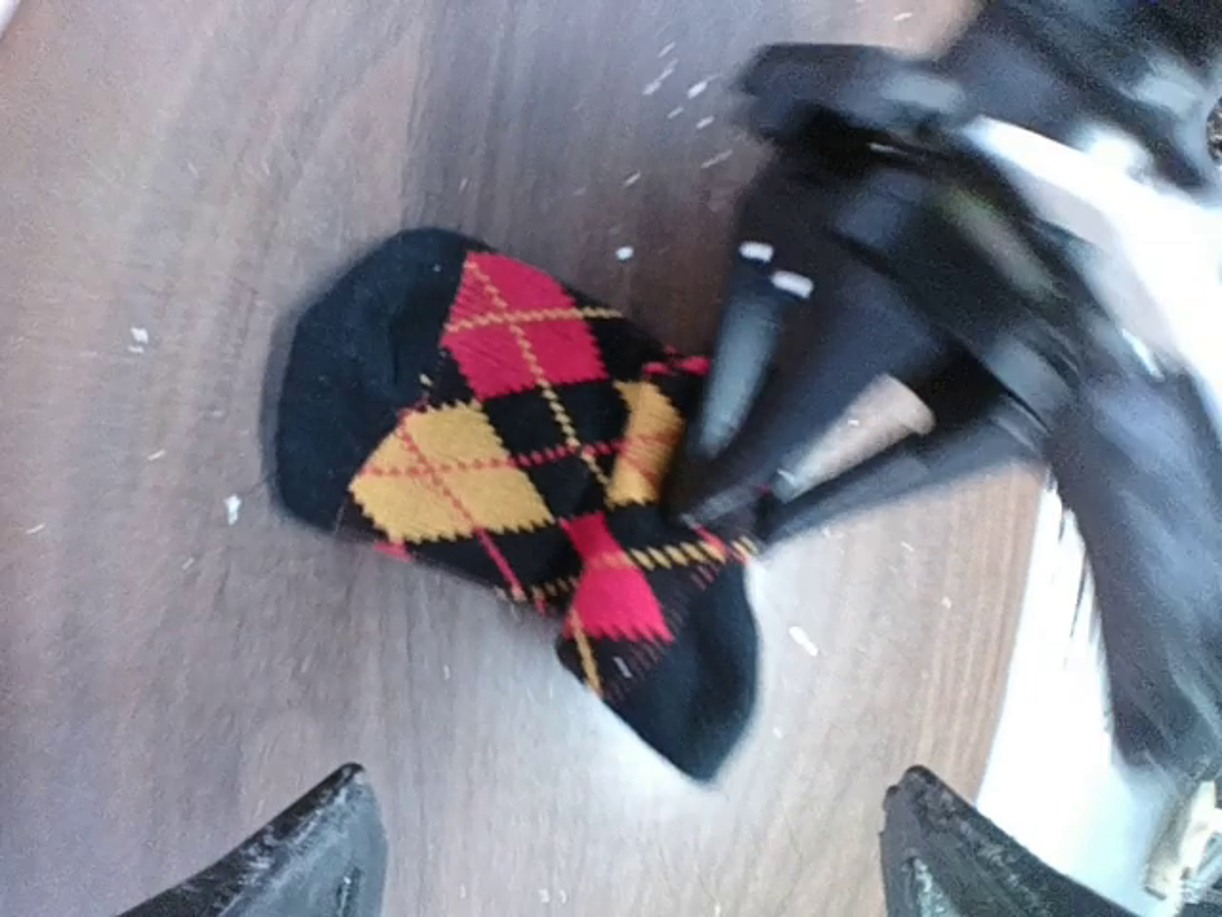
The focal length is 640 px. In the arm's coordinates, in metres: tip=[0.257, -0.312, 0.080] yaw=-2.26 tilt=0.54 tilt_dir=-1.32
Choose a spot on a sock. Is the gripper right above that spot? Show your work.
Sock: pixel (482, 421)
Where the gripper would land: (541, 682)
Error right in the picture ≈ -0.016 m
Error up in the picture ≈ 0.066 m
Picture right, in the arm's axes = (cos(yaw), sin(yaw)) = (cos(-2.26), sin(-2.26)) = (-0.636, -0.772)
Picture up, in the arm's axes = (-sin(yaw), cos(yaw)) = (0.772, -0.636)
Move = error right * picture right + error up * picture up = -0.016 * (-0.636, -0.772) + 0.066 * (0.772, -0.636) = (0.061, -0.030) m
New position = tip + move = (0.257, -0.312) + (0.061, -0.030) = (0.318, -0.342) m
Length of the move = sqrt(0.061^2 + (-0.030)^2) = 0.068 m
Lined up (within 0.02 m)? 0.068 >= 0.02, so no
